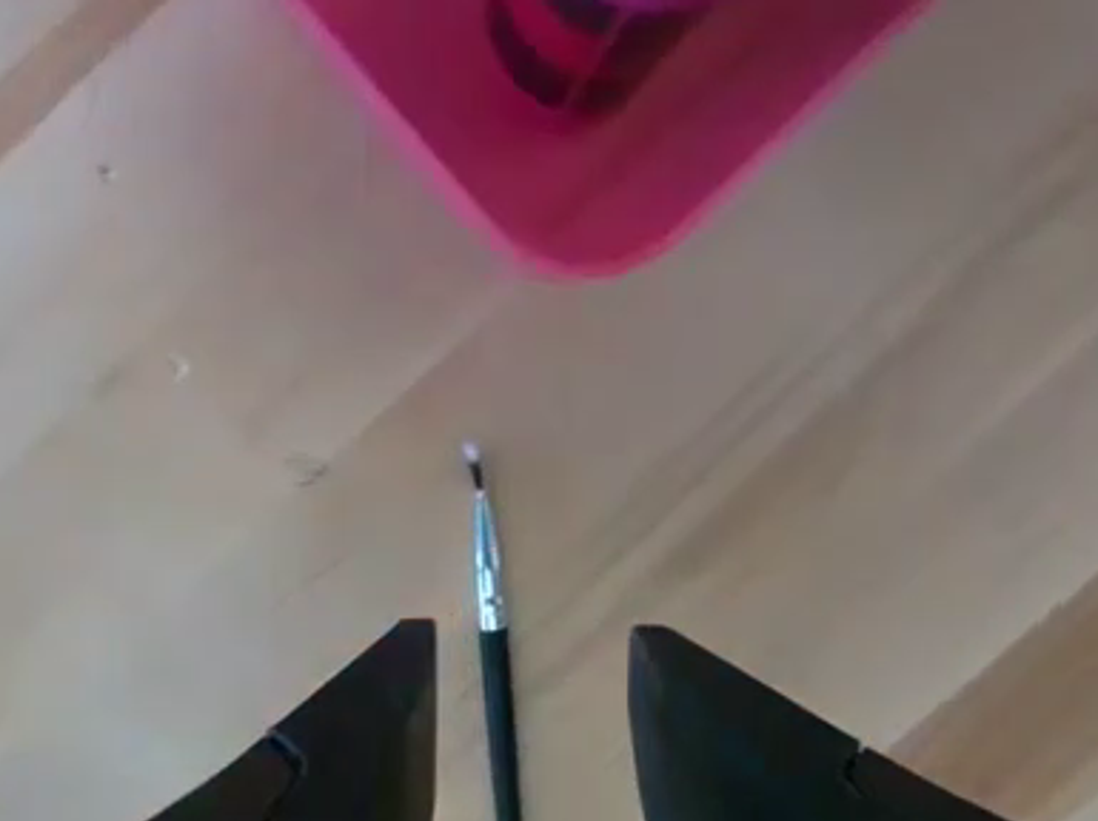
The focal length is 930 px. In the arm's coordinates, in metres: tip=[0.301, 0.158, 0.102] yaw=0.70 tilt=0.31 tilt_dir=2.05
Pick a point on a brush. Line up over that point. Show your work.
Brush: at (494, 685)
Spot straight below the gripper: (469, 590)
Gap right in the picture ≈ 0.005 m
Gap up in the picture ≈ -0.022 m
Picture right, in the arm's axes = (cos(yaw), sin(yaw)) = (cos(0.70), sin(0.70)) = (0.765, 0.644)
Picture up, in the arm's axes = (-sin(yaw), cos(yaw)) = (-0.644, 0.765)
Move = gap right × picture right + gap up × picture up = 0.005 × (0.765, 0.644) + (-0.022) × (-0.644, 0.765) = (0.018, -0.014) m
Target = tip + move = (0.301, 0.158) + (0.018, -0.014) = (0.319, 0.144) m
Length of the move = √(0.018² + (-0.014)²) = 0.023 m
Lined up to begin with (within 0.02 m)? 0.023 ≥ 0.02, so no
